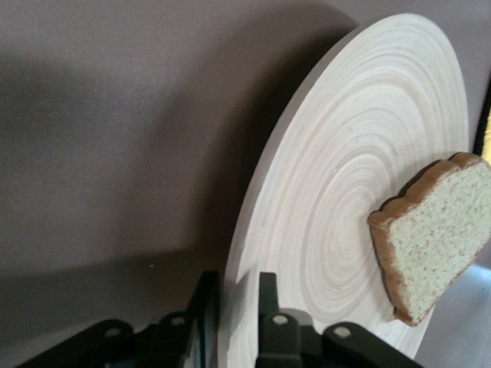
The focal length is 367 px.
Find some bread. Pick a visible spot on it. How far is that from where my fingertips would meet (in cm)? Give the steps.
Where the fingertips would meet: pixel (238, 307), depth ≈ 16.4 cm
Bread: pixel (438, 232), depth ≈ 32.0 cm
Ahead = object depth - fingertip depth = 32.0 - 16.4 = 15.6 cm
Right of the fingertips ≈ 16.6 cm
Down from the fingertips ≈ -0.7 cm
Total distance = √(ahead² + right² + down²) = √(15.6² + 16.6² + (-0.7)²) = 22.8 cm
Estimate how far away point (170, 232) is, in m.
0.170
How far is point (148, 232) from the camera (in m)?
0.161
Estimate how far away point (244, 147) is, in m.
0.195
